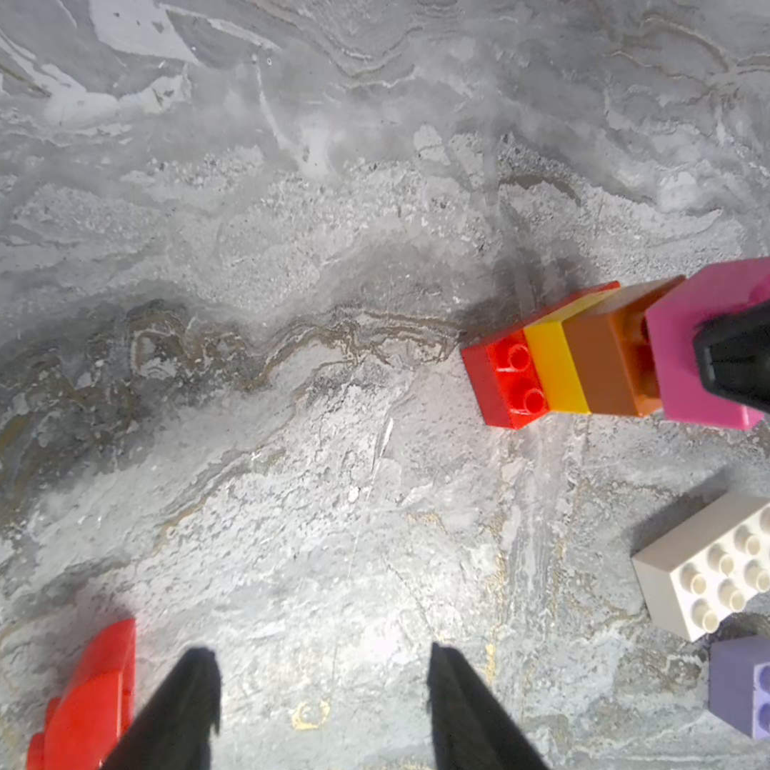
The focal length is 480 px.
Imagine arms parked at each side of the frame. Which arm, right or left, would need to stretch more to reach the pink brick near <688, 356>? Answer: left
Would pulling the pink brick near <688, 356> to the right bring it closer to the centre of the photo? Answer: no
